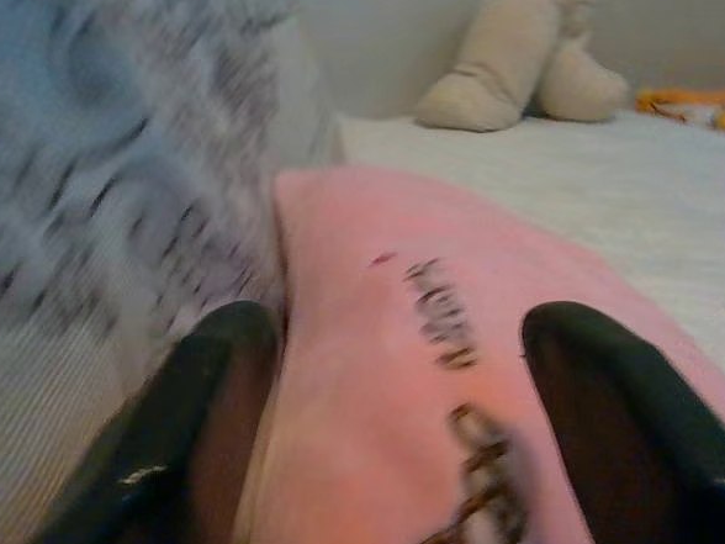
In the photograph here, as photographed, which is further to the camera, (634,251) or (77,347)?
(634,251)

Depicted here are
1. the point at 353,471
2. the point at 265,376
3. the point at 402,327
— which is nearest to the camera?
the point at 265,376

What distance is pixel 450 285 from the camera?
0.609ft

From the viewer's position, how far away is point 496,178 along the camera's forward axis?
822 mm

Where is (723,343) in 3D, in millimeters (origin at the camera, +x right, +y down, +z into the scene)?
(313, 62, 435)

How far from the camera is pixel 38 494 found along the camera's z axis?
0.311 ft

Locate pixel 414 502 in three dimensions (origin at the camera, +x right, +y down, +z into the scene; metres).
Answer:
(0.012, 0.051, 0.112)

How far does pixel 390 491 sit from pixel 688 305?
0.489m

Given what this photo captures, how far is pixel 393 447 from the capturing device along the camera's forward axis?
4.87 inches

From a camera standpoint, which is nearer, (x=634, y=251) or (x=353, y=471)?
(x=353, y=471)

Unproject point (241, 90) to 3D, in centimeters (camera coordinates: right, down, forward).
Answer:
(-7.8, -11.7, 32.5)

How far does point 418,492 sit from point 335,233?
17.1 centimetres

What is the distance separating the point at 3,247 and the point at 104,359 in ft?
0.112

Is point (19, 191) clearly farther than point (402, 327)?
No

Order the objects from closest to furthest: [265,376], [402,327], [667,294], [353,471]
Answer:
1. [265,376]
2. [353,471]
3. [402,327]
4. [667,294]

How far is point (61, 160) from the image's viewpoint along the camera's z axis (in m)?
0.111

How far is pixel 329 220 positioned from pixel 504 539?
0.209 metres

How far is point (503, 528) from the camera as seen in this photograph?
10.7 centimetres

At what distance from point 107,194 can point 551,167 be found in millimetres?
853

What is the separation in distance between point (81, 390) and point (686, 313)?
52.1cm

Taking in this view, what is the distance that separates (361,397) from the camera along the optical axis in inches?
5.58

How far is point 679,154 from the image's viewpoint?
0.924 metres

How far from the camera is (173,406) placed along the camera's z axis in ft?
0.218
